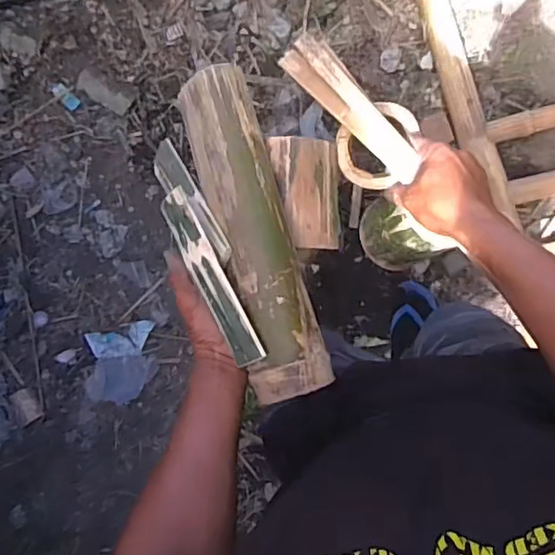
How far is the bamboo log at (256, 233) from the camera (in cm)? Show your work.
Opposite edges: (199, 71), (296, 395)
Physical size: about 31.5 cm
Size in the image = sqrt((296 - 199)^2 + (395 - 71)^2) = 338 px
Focal length: about 580 px
Depth = focal length * physical size / size in the image = 580 * 31.5 / 338 = 54.1 cm
